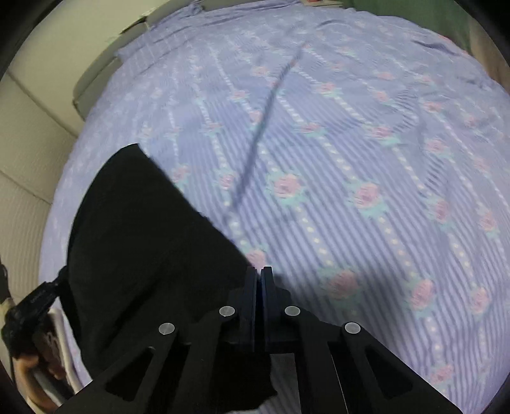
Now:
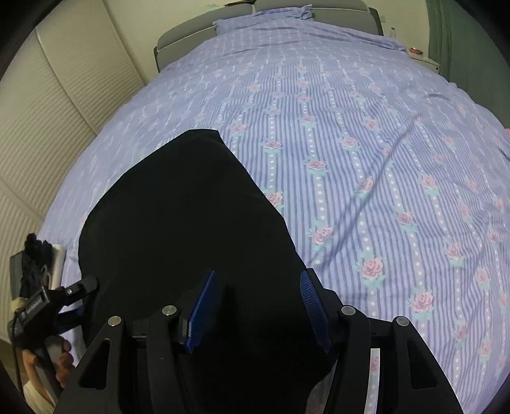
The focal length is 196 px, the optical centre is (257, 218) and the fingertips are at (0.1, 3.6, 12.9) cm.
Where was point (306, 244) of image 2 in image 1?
[215, 195]
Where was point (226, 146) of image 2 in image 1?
[140, 152]
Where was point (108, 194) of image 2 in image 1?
[71, 239]
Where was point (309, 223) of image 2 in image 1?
[213, 175]
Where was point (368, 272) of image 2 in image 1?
[284, 190]
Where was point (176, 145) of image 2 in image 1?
[104, 172]
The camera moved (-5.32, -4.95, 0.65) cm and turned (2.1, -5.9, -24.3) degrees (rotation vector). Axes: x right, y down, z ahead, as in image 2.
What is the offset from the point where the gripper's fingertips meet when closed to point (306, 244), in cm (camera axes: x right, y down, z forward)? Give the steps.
Match in image 1: (215, 195)
Lens distortion: small
With the camera's turn undone = (215, 195) rotated by (-2.1, 5.9, 24.3) degrees = (247, 192)
Disparity in x = 247 - 306 = -59 px
Pixels from centre = 247 - 257 = -10 px
Depth = (focal length · move right - pixels from centre · move ahead) / disparity = (196 · (-5.32) - (-10) · 0.65) / (-59) = (-1042.72 - (-6.5)) / (-59) = -1036.22 / (-59) = 17.6 cm
Right of the camera = (x - centre x) · depth / focal length = (306 - 257) · 17.6 / 196 = 4.4 cm
Down from the camera = (y - centre y) · depth / focal length = (244 - 218) · 17.6 / 196 = 2.3 cm
From the fingertips = (right, down, depth) - fingertips = (4.4, 2.3, 17.6) - (0.1, 3.6, 12.9) = (4.3, -1.3, 4.7) cm
Between the fingers? no
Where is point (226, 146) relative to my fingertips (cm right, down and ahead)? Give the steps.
Match in image 1: (140, 152)
Lens distortion: too large to triangulate
Estimated depth ≈ 23.7 cm
Right of the camera ≈ -4.1 cm
Down from the camera ≈ -9.2 cm
From the fingertips = (right, down, depth) - fingertips = (-4.1, -9.2, 23.7) - (0.1, 3.6, 12.9) = (-4.2, -12.8, 10.8) cm
Between the fingers? no
